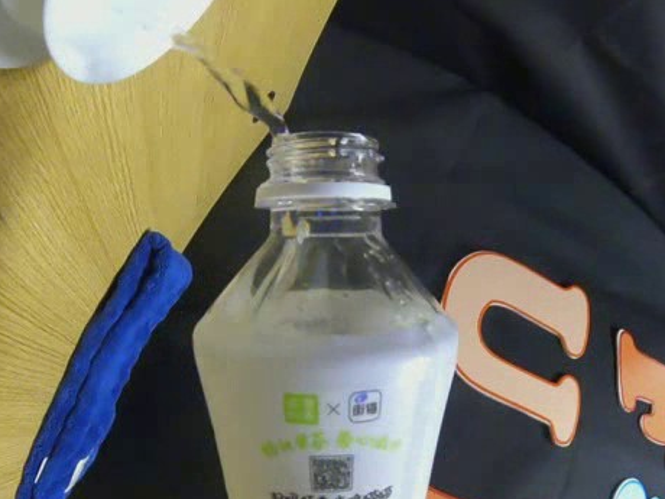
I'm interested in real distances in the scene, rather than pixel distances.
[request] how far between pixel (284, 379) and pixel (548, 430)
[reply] That's roughly 50.8 centimetres.
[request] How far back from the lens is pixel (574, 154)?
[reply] 71.9 centimetres or so.
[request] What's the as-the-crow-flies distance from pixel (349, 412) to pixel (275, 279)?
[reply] Around 2.5 centimetres.
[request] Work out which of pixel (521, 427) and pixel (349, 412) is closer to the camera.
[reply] Closer: pixel (349, 412)
